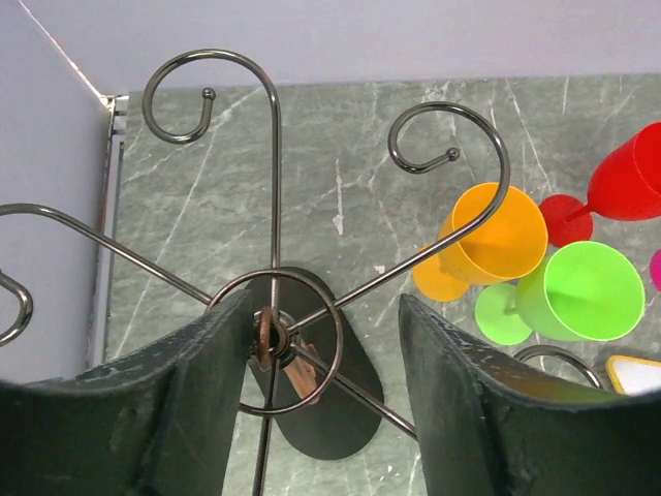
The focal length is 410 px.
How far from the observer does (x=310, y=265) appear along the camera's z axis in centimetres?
49.4

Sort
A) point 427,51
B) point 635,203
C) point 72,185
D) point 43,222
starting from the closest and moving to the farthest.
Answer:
point 635,203 → point 43,222 → point 72,185 → point 427,51

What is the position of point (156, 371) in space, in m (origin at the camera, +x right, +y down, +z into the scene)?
(-0.035, 0.024, 0.081)

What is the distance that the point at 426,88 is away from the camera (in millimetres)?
569

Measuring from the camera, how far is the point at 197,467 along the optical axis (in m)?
0.096

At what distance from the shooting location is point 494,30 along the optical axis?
497 millimetres

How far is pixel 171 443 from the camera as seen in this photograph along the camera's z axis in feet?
0.265

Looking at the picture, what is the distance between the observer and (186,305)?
0.476 m

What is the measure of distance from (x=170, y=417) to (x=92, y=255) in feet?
1.658

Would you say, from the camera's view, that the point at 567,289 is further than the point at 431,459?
Yes

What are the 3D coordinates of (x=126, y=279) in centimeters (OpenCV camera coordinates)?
(-24.2, 3.4, 48.0)

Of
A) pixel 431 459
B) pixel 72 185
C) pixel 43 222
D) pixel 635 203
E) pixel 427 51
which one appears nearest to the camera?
pixel 431 459

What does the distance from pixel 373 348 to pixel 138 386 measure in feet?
1.374

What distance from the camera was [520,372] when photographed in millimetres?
84

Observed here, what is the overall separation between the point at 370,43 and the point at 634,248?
427 millimetres

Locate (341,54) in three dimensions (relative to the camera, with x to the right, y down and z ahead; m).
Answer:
(0.015, -0.254, 0.520)

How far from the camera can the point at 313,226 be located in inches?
19.96

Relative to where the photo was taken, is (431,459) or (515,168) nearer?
(431,459)

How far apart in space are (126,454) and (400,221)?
46.9cm

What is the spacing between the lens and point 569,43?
527mm

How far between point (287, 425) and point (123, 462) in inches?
15.41

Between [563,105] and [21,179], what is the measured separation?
0.672 m
